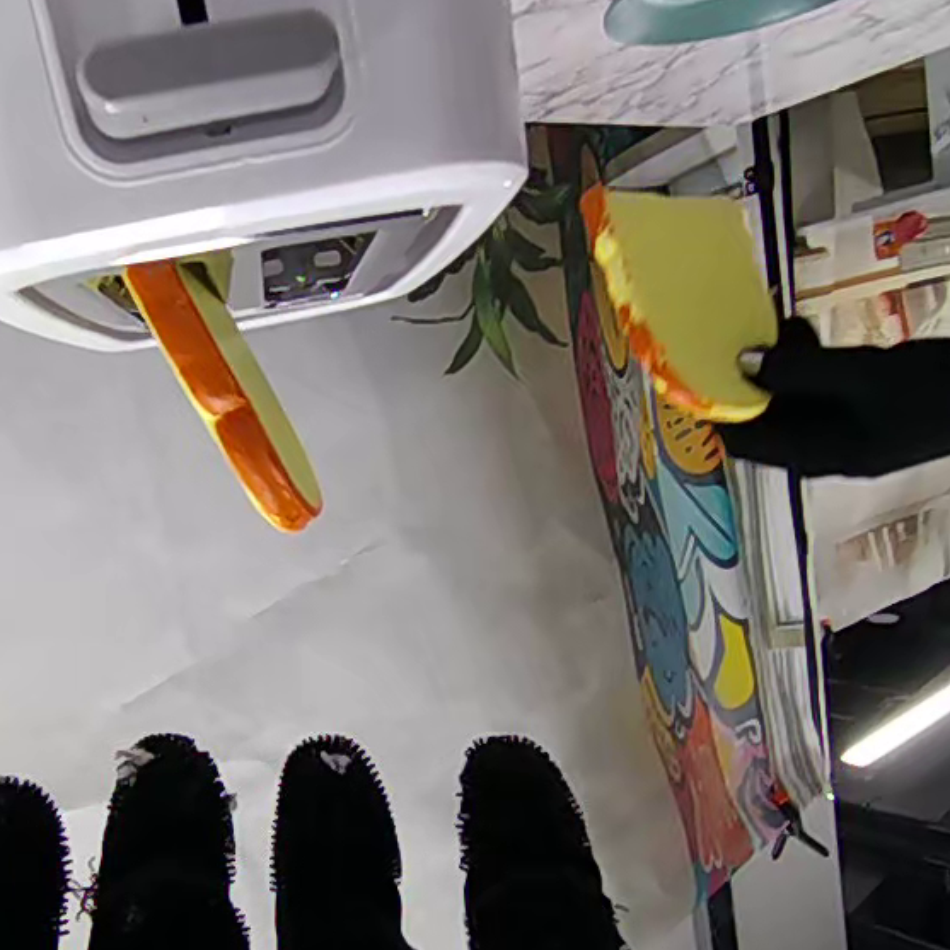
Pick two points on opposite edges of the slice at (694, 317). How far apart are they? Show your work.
Physical size ~ 12.1 cm
Opposite edges: (658, 195), (726, 422)
Size in pixels = sqrt((726 - 658)**2 + (422 - 195)**2) = 237 px
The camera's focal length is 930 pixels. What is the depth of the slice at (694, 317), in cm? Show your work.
Distance = focal length * physical size / size in pixels = 930 * 12.1 / 237 = 47.5 cm
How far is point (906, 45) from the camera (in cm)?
79.2
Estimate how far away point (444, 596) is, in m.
0.969
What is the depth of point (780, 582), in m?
1.429
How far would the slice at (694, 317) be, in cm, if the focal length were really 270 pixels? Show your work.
Distance = focal length * physical size / size in pixels = 270 * 12.1 / 237 = 13.8 cm
